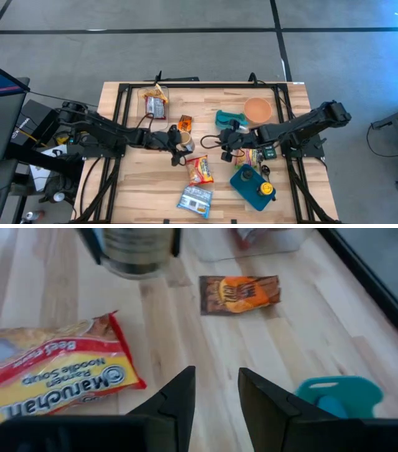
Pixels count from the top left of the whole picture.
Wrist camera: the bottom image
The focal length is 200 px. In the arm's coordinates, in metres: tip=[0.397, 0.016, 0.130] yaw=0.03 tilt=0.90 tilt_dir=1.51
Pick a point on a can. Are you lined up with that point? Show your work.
Can: at (137, 250)
Spot straight below the gripper: (194, 419)
Error right in the image ≈ -0.055 m
Error up in the image ≈ 0.088 m
Image right, in the arm's axes = (cos(yaw), sin(yaw)) = (cos(0.03), sin(0.03)) = (1.000, 0.030)
Image up, in the arm's axes = (-sin(yaw), cos(yaw)) = (-0.030, 1.000)
Move = error right × image right + error up × image up = -0.055 × (1.000, 0.030) + 0.088 × (-0.030, 1.000) = (-0.058, 0.086) m
Target = tip + move = (0.397, 0.016) + (-0.058, 0.086) = (0.339, 0.102) m
Length of the move = √((-0.058)² + 0.086²) = 0.104 m
Lined up (within 0.02 m)? 0.104 ≥ 0.02, so no
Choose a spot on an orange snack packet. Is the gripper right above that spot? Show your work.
Orange snack packet: at (239, 292)
Spot straight below the gripper: (194, 419)
Error right in the image ≈ 0.068 m
Error up in the image ≈ 0.189 m
Image right, in the arm's axes = (cos(yaw), sin(yaw)) = (cos(0.03), sin(0.03)) = (1.000, 0.030)
Image up, in the arm's axes = (-sin(yaw), cos(yaw)) = (-0.030, 1.000)
Move = error right × image right + error up × image up = 0.068 × (1.000, 0.030) + 0.189 × (-0.030, 1.000) = (0.062, 0.191) m
Target = tip + move = (0.397, 0.016) + (0.062, 0.191) = (0.459, 0.207) m
Length of the move = √(0.062² + 0.191²) = 0.201 m
Lined up (within 0.02 m)? 0.201 ≥ 0.02, so no
